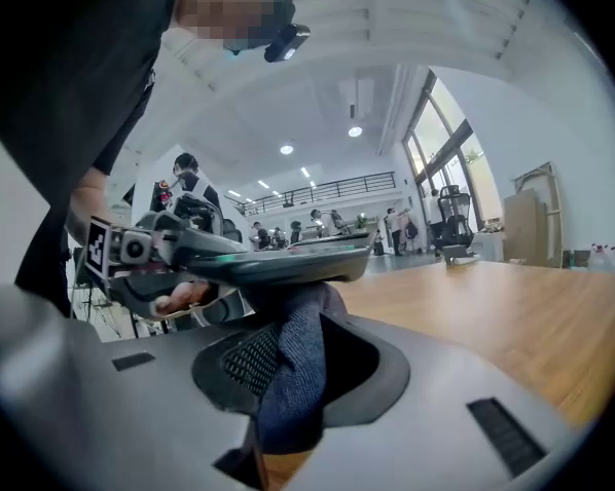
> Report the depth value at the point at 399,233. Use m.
~4.30 m.
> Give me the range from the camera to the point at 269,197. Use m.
~6.16 m.
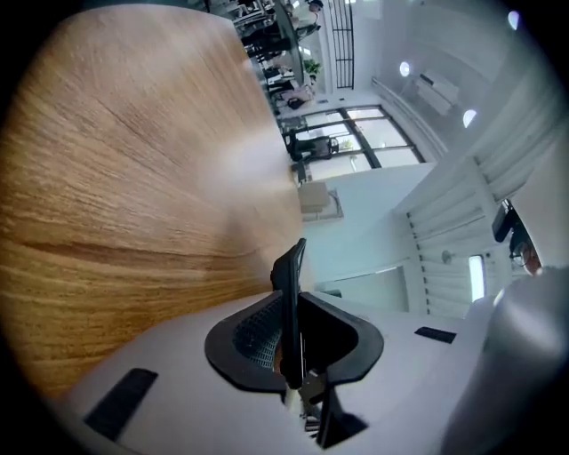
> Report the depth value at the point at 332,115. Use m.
~3.57 m.
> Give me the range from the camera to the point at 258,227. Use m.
~0.20 m.
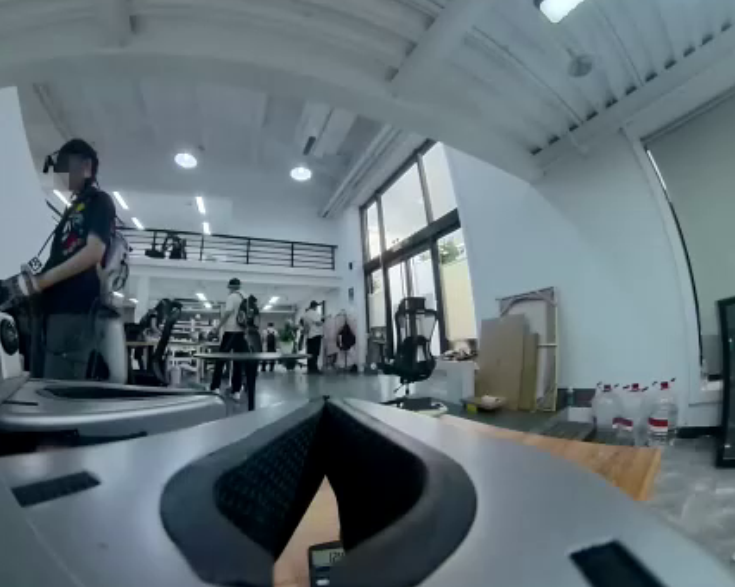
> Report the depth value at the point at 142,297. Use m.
~4.17 m.
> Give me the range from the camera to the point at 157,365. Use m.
~1.81 m.
